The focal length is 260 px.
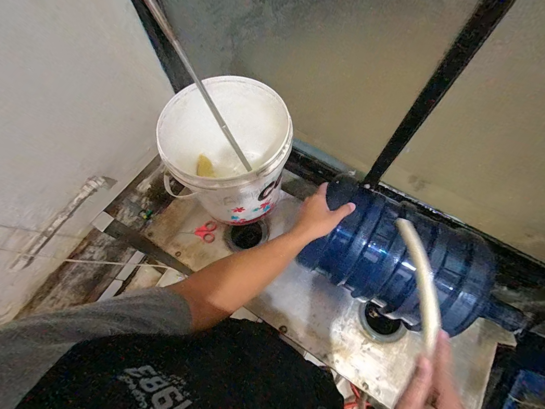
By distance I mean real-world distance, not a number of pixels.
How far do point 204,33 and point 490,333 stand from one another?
1.039 meters

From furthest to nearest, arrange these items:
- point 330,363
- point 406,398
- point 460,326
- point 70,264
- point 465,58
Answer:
1. point 70,264
2. point 330,363
3. point 460,326
4. point 465,58
5. point 406,398

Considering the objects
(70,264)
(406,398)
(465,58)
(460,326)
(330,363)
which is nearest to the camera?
(406,398)

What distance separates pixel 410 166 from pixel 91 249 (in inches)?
54.39

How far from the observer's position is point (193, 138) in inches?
29.64

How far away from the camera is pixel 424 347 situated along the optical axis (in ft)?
1.115

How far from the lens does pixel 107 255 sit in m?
1.158

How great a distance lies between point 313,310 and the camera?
2.311ft

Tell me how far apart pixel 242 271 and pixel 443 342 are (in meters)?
0.300

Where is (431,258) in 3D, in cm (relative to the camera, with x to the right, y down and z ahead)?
(31.1, 10.5, 49.8)

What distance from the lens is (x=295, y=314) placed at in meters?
0.697

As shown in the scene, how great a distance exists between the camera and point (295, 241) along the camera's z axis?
480mm

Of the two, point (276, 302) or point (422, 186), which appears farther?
point (422, 186)

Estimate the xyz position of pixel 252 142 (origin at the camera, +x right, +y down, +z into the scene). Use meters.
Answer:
(-0.068, -0.209, 0.856)

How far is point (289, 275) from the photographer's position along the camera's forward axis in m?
0.747

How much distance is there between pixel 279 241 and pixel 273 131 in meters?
0.403

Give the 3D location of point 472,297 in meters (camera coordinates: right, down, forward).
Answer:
(0.372, 0.172, 0.475)

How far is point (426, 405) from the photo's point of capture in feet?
0.992

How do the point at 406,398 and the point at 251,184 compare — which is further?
the point at 251,184

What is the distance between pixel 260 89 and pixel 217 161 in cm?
29.9

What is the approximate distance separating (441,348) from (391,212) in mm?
278

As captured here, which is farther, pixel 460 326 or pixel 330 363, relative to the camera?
pixel 330 363

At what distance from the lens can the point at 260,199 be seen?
664mm
